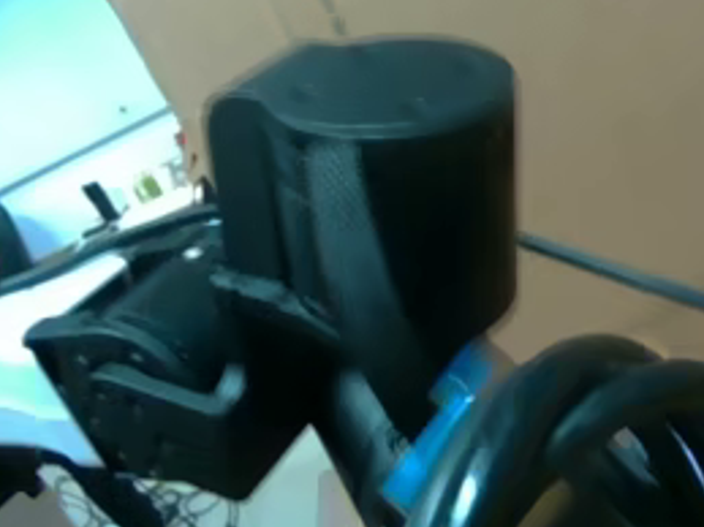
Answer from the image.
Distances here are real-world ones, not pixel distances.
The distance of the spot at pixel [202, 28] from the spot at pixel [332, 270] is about 30.5 in.
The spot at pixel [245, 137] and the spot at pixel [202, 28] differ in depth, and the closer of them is the spot at pixel [245, 137].
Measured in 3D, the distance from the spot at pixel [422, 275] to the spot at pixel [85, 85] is 162.3 in.
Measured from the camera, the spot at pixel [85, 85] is 159.7 in away.
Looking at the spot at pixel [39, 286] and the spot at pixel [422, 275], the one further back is the spot at pixel [39, 286].
